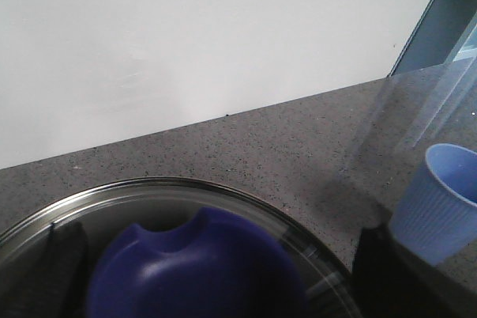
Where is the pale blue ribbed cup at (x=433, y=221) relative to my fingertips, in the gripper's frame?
18.3 centimeters right, 11.1 centimeters down, 19.3 centimeters forward.
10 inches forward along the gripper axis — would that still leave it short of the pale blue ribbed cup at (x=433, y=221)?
No.
